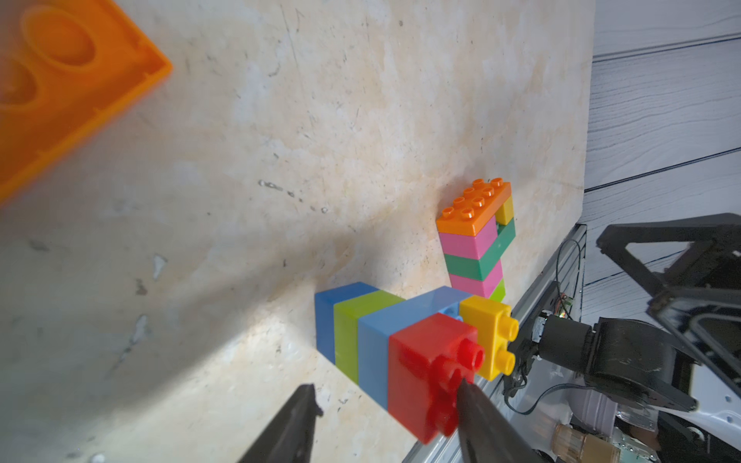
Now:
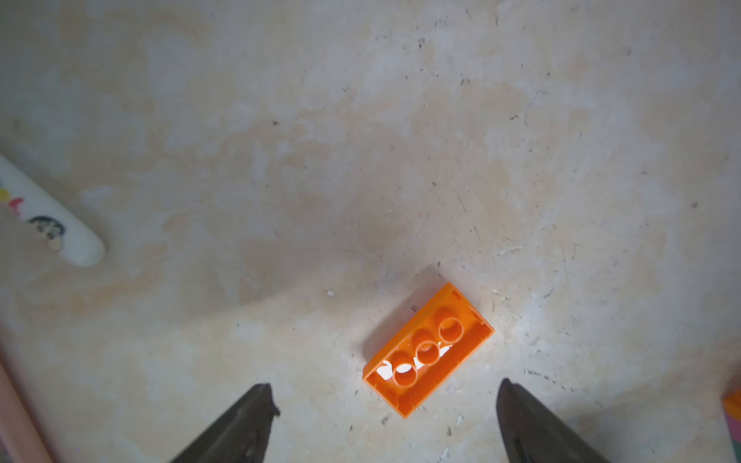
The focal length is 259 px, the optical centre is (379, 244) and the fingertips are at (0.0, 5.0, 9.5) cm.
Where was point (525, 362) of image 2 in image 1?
[259, 170]
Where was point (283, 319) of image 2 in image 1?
out of view
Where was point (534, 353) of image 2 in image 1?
[271, 159]
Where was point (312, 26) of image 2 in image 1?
out of view
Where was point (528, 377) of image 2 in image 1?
[266, 192]
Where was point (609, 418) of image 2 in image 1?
[363, 243]
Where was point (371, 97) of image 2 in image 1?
out of view
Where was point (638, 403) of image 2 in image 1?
[384, 226]
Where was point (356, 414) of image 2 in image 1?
out of view
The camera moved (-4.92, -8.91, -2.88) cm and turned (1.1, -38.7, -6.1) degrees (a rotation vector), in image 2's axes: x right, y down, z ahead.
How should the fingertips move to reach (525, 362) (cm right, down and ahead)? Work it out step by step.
Same point in image 1: (259, 170)
Lens distortion: small
Corrected for the turn = (259, 170) rotated by (-1.1, 38.7, 6.1) degrees = (450, 177)
Parallax in y = 177 - 362 = -185 px
Pixels from centre = 177 - 244 = -67 px
Depth = (focal length × move down - pixels from centre × move ahead) / parallax = (259 × (-8.91) - (-67) × (-2.88)) / (-185) = (-2307.69 - 192.96) / (-185) = -2500.65 / (-185) = 13.5 cm
Right of the camera ≈ 7.6 cm
Down from the camera ≈ 5.7 cm
From the fingertips = (right, down, depth) - fingertips = (7.6, 5.7, 13.5) - (0.0, 5.0, 9.5) = (7.6, 0.7, 4.0) cm
Would closing now pinch that exact spot? no
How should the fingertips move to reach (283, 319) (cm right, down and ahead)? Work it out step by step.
Same point in image 1: out of view, so can't triangulate
Depth ≈ 13.4 cm
Right of the camera ≈ -5.0 cm
Down from the camera ≈ 3.6 cm
From the fingertips = (right, down, depth) - fingertips = (-5.0, 3.6, 13.4) - (0.0, 5.0, 9.5) = (-5.0, -1.4, 3.9) cm
Would closing now pinch that exact spot? no
